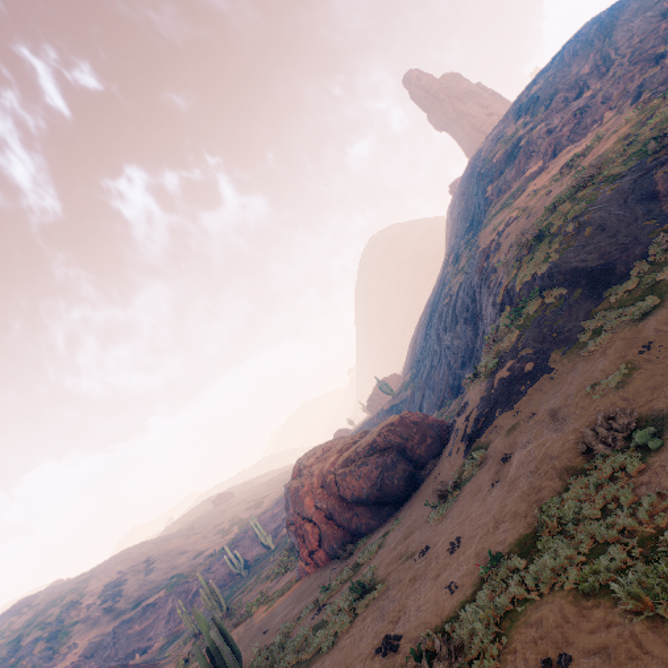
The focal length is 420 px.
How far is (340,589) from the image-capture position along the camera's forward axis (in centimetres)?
1602

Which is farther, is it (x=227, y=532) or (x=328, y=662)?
(x=227, y=532)

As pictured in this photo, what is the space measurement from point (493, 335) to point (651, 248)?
8.15 meters

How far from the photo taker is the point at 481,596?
8498 millimetres

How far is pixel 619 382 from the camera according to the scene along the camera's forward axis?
1184 cm

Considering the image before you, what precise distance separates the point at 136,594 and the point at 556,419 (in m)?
66.4

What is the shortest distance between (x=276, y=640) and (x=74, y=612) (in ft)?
209

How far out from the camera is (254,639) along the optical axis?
18939 millimetres

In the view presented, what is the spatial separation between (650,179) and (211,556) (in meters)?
63.8

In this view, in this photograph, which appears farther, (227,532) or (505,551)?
(227,532)

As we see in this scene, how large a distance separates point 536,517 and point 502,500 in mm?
2147

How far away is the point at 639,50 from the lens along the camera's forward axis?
132 ft

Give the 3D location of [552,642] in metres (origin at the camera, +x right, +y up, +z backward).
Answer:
(3.02, -4.30, -6.36)

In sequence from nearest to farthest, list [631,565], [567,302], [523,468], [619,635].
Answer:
[619,635] → [631,565] → [523,468] → [567,302]

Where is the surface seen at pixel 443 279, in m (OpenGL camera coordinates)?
(15.23, 7.77, -60.93)

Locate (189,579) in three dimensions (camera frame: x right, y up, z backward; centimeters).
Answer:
(-1903, -3178, -5475)

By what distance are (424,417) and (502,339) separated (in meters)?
5.45

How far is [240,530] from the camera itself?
67040mm

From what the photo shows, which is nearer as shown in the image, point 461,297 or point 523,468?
point 523,468

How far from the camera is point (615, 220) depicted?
61.6ft

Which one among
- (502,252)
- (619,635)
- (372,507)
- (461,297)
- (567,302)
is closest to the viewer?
(619,635)

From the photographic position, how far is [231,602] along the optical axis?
37.6 m

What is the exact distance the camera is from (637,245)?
17080 mm
